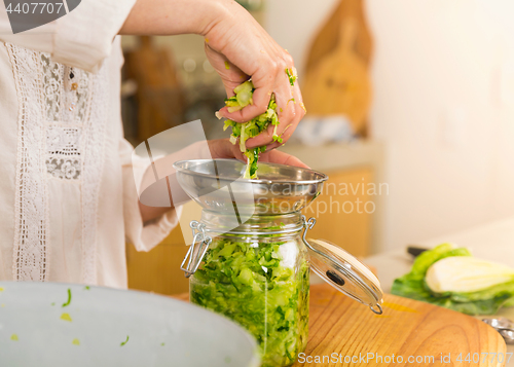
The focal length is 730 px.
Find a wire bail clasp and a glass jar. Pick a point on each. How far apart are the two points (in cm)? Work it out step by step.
Wire bail clasp: at (195, 249), depth ≈ 67.1 cm
Glass jar: at (258, 281), depth ≈ 62.5 cm
Difference across the image ≈ 6.2 cm
Depth difference = 67.1 - 62.5 = 4.6 cm
Straight-line distance = √(difference across the image² + depth difference²) = √(6.2² + 4.6²) = 7.7 cm
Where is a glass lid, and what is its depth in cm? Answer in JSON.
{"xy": [344, 272], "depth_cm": 68.6}
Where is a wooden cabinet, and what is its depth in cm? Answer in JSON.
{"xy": [326, 211], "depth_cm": 200.7}
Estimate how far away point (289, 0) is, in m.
2.389
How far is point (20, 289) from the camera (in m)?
0.530
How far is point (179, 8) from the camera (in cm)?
62.7
